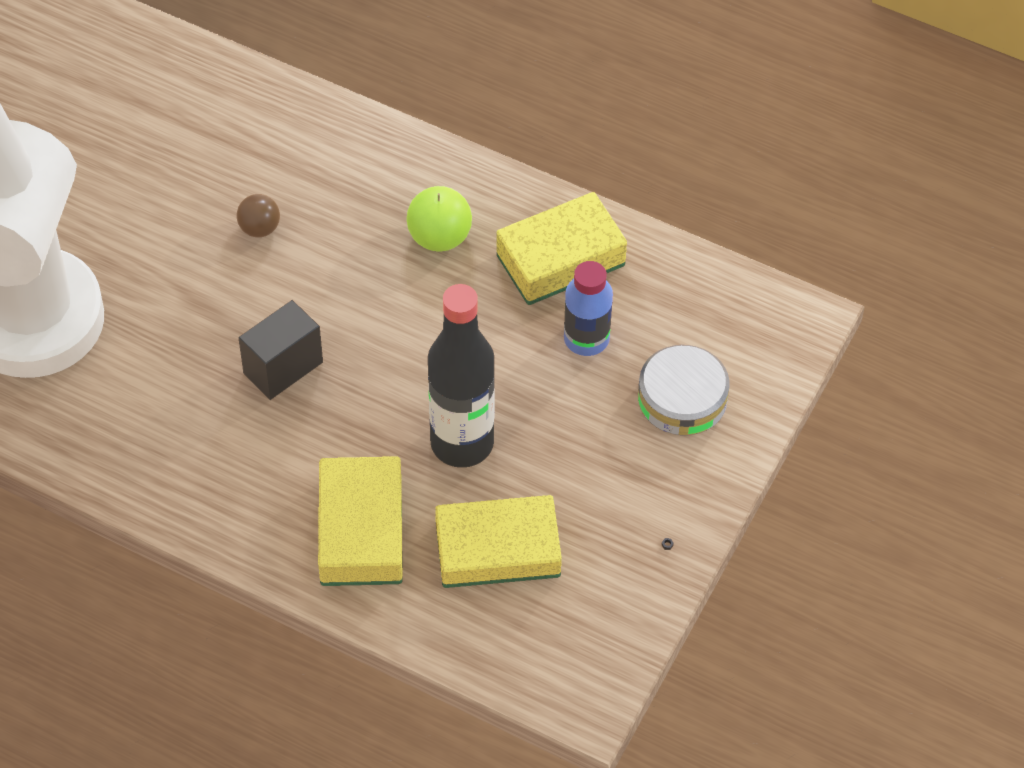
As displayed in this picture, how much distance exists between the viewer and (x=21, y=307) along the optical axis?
2.40 metres

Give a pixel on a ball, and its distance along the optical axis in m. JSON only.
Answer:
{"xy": [258, 215], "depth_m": 2.512}

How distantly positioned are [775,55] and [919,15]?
0.22 metres

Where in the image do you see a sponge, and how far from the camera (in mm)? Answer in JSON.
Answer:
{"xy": [360, 521], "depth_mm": 2324}

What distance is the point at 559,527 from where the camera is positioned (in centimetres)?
236.6

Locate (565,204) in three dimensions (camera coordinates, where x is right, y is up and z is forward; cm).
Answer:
(5.2, 17.6, 252.1)

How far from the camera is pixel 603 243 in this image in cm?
249.5

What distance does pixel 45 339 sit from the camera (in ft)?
7.98

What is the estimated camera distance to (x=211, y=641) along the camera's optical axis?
3.16m

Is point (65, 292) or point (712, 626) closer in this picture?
point (65, 292)

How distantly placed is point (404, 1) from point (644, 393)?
1474 millimetres

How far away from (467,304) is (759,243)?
4.410 ft

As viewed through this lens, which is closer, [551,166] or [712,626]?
[712,626]

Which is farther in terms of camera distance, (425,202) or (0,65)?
(0,65)

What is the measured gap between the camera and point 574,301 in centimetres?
241.1

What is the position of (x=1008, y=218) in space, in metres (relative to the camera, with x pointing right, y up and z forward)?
(0.682, 0.227, 3.533)

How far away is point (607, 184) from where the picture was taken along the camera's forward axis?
140.11 inches

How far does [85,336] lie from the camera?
2.44 metres

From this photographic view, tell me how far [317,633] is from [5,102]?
696 millimetres
